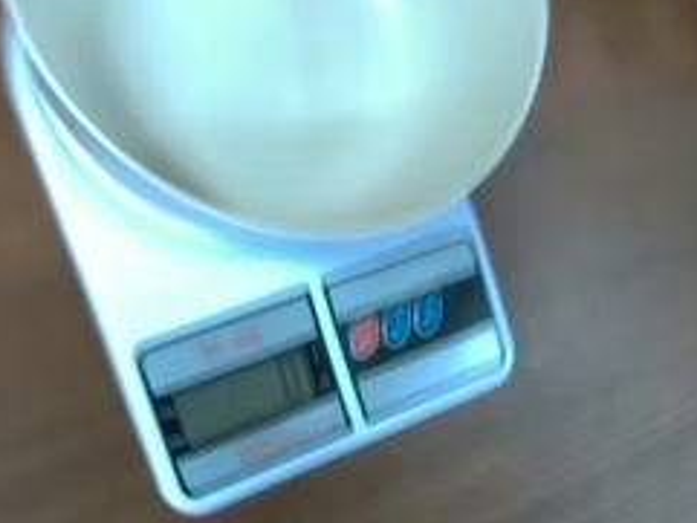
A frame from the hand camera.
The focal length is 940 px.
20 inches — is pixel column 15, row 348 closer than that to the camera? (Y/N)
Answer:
Y
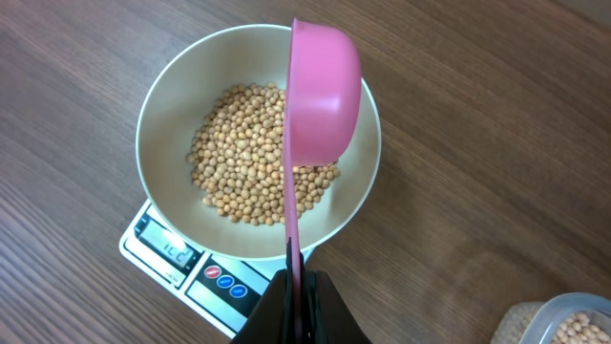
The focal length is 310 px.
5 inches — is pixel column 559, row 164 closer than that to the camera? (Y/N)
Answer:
N
